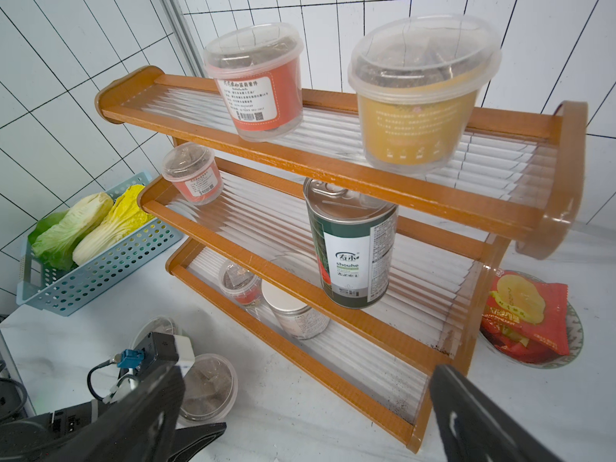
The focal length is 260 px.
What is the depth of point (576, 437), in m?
0.29
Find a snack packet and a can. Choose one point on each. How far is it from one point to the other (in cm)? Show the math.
Snack packet: pixel (528, 305), depth ≈ 32.8 cm
Can: pixel (302, 321), depth ≈ 34.8 cm
Offset across the image ≈ 28.9 cm
Depth offset = 34.8 - 32.8 = 2.0 cm
Total distance = √(offset across the image² + depth offset²) = √(28.9² + 2.0²) = 29.0 cm
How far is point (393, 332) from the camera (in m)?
0.25
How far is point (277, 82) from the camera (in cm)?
19.6
